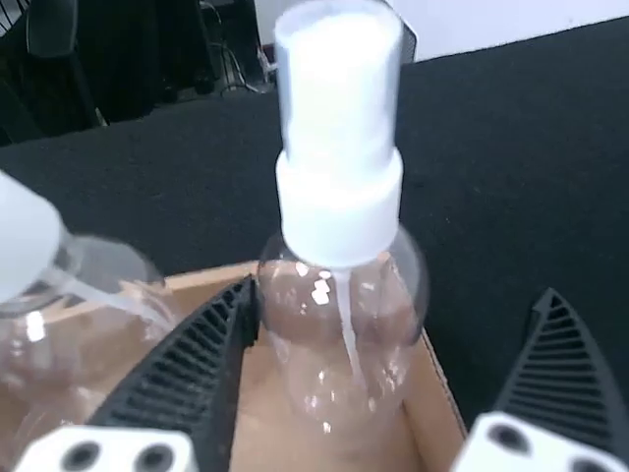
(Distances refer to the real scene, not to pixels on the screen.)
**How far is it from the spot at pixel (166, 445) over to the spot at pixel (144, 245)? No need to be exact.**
16 cm

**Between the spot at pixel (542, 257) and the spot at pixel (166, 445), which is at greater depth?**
The spot at pixel (542, 257)

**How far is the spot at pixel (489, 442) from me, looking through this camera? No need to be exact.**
7 cm

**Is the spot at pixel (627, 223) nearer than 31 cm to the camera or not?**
Yes

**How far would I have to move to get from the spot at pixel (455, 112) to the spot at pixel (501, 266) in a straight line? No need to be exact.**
10 cm

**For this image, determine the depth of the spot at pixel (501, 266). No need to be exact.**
20 cm

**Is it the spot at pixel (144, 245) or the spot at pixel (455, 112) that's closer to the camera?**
The spot at pixel (144, 245)

